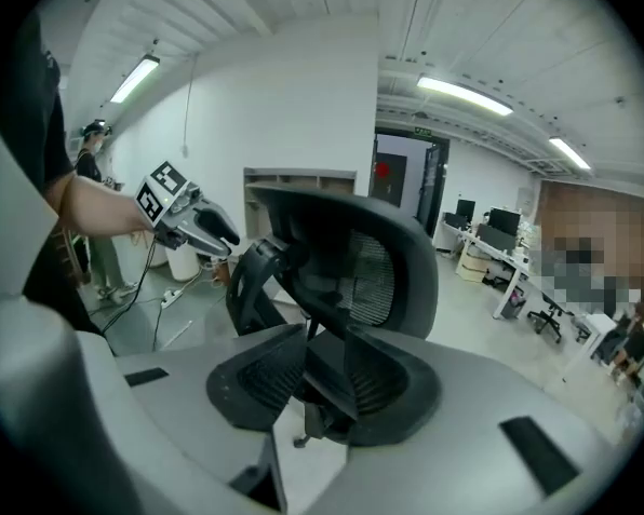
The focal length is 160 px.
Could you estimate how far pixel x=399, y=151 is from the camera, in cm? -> 372 centimetres from the camera.
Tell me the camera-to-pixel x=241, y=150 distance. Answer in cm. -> I'd estimate 123 centimetres.
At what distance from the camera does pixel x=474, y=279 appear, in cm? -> It's about 234 centimetres away.
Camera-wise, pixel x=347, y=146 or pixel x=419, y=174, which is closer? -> Pixel x=347, y=146 is nearer the lens.
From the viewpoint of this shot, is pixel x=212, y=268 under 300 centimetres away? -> Yes
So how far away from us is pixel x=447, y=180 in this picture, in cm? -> The depth is 306 centimetres.
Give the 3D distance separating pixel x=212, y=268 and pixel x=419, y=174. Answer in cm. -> It's about 516 centimetres.
